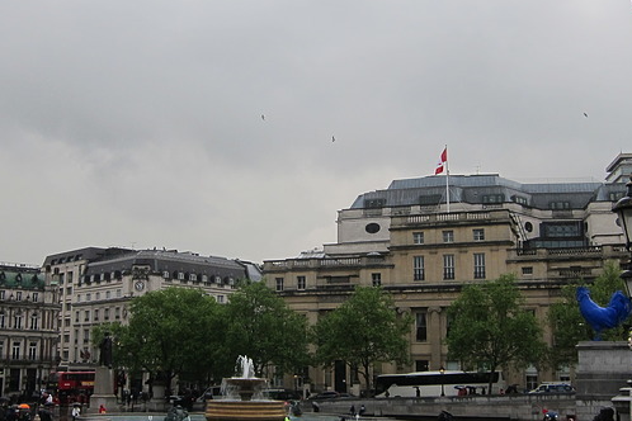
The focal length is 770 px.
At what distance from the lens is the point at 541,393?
55928 millimetres

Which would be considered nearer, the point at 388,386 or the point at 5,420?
the point at 5,420

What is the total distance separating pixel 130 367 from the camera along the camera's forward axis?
74833 mm

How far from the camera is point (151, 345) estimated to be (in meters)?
71.3

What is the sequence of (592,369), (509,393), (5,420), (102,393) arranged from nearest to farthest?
1. (592,369)
2. (5,420)
3. (102,393)
4. (509,393)

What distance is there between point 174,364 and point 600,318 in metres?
48.7

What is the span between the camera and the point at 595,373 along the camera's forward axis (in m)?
37.7

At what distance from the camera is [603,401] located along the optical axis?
40.1 meters

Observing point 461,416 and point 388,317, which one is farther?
point 388,317

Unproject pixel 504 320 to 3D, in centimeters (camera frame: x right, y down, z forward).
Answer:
(1691, 989, 7030)

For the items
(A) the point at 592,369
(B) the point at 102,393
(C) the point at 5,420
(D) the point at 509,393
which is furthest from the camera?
(D) the point at 509,393

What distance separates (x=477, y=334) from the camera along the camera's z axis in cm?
6944

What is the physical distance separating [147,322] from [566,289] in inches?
1579

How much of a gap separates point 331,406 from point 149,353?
19551 mm

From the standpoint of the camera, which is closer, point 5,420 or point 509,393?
point 5,420

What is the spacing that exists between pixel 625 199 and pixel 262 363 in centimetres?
6053

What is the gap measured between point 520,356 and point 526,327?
9.87ft

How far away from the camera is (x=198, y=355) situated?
7207 centimetres

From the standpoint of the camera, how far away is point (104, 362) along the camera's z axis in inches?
2038

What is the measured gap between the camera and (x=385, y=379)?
229 feet

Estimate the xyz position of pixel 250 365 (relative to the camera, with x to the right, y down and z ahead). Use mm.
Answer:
(-4576, 10853, 53765)

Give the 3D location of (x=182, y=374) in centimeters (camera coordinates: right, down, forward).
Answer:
(-1302, 1598, 7461)

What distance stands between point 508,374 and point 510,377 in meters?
0.36
